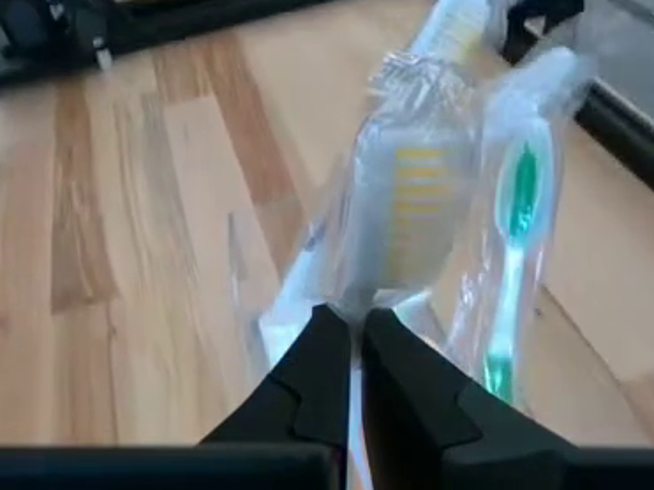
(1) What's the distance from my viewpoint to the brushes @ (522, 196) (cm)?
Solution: 13.9 cm
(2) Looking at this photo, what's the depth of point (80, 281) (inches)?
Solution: 13.3 in
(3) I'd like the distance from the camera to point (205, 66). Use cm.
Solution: 49.3 cm
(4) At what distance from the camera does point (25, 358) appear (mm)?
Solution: 303 mm
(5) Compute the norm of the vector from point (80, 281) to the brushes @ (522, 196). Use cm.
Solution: 28.2 cm
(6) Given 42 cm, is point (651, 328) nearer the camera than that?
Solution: Yes
